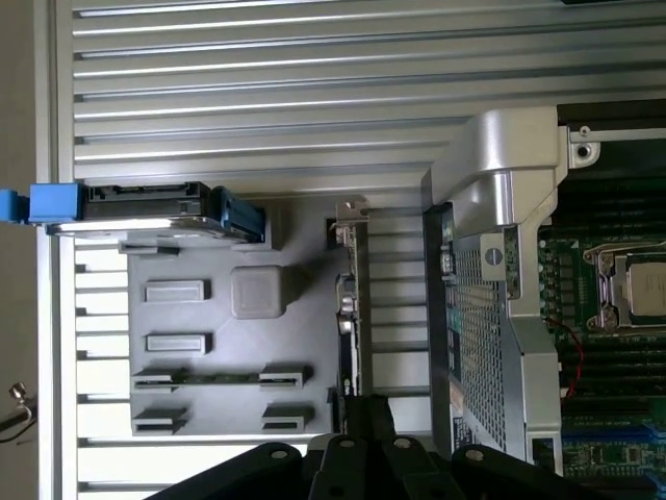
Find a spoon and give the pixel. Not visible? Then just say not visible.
not visible
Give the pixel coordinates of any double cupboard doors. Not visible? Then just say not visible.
not visible
Does this frame include the memory stick?
yep
